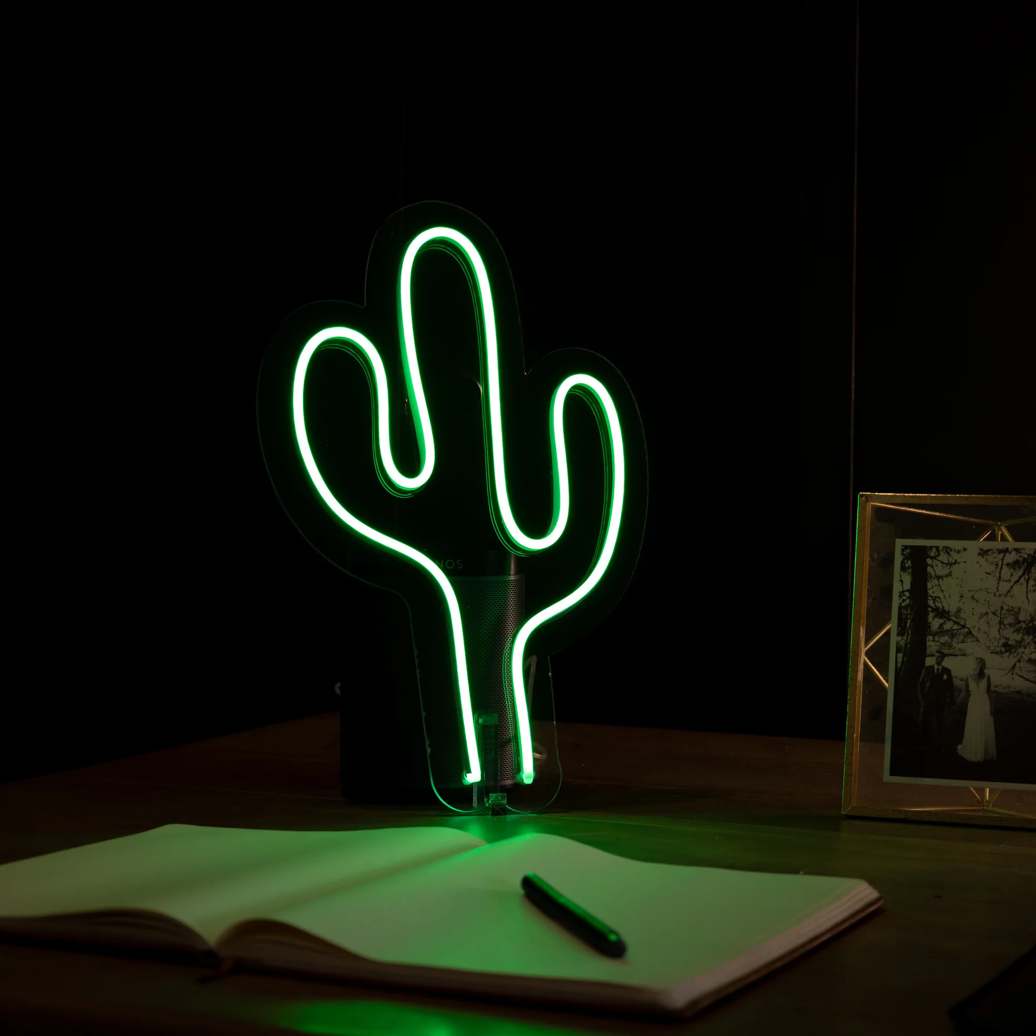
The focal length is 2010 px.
### What's the distance between the black speaker at pixel 421,711 and the black pen at pixel 573,917?
0.35 metres

### What's the distance between the cactus-shaped acrylic panel at pixel 461,485 and the spot at pixel 992,765?
0.37 metres

### What's the distance between the neon cactus sign at pixel 425,444 and the green neon tube at pixel 495,475?
0.05 metres

### What's the distance between the spot at pixel 179,300 and the spot at pixel 950,371?
0.60 metres

### distance camera the black speaker at pixel 421,711
1.25 metres

### Which is closer to where the photo was taken from, the cactus-shaped acrylic panel at pixel 461,485 or the black pen at pixel 573,917?
the black pen

### Would the spot at pixel 179,300 be farther from the viewpoint than the neon cactus sign at pixel 425,444? (yes/no)
yes

